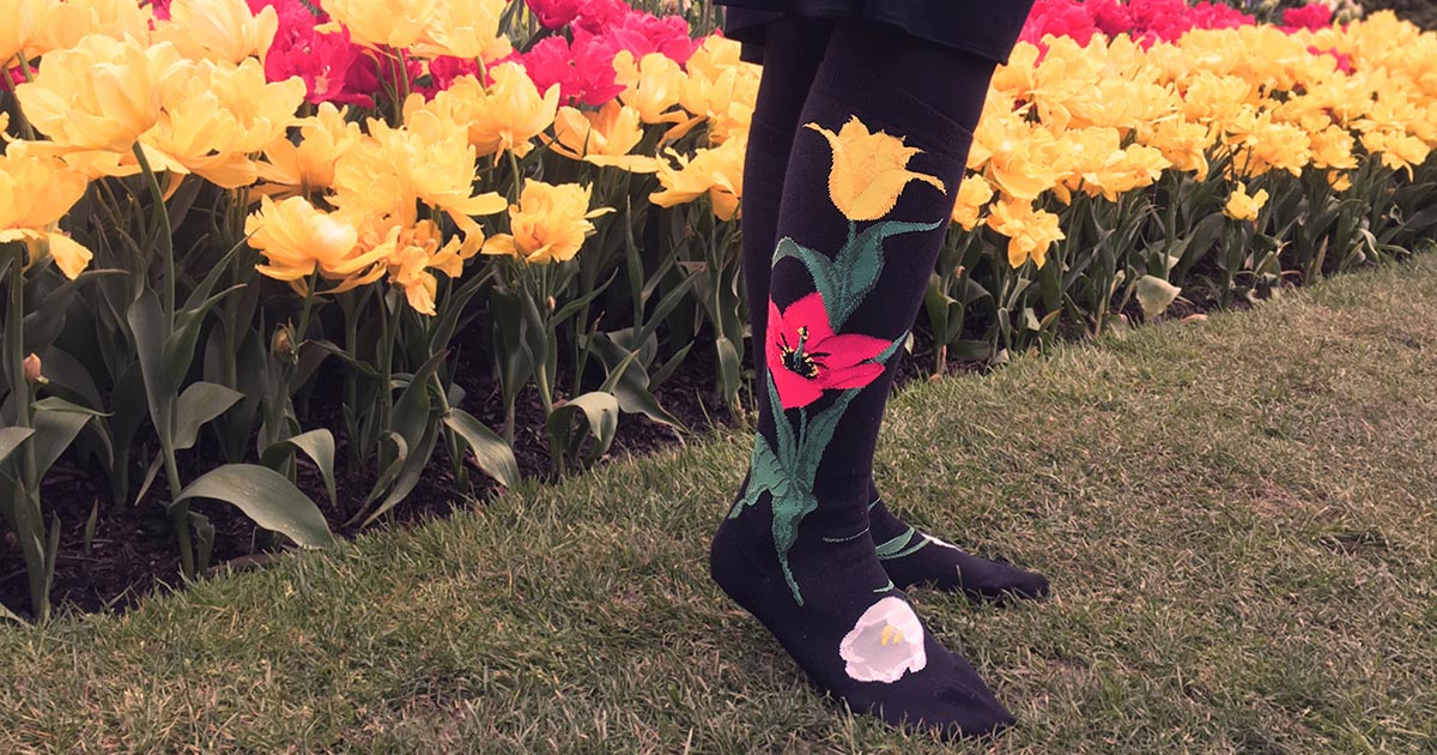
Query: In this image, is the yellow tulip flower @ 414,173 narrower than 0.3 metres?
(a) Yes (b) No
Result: (a) Yes
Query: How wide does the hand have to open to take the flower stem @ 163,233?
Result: 0.008 metres
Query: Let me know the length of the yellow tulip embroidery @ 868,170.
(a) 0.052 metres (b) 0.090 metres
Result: (b) 0.090 metres
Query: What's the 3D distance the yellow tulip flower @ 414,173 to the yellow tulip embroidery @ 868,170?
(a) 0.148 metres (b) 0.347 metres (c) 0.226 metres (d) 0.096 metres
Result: (b) 0.347 metres
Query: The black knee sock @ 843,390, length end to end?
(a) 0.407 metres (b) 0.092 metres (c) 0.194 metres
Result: (a) 0.407 metres
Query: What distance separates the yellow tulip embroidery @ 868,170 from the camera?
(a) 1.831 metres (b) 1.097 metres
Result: (b) 1.097 metres
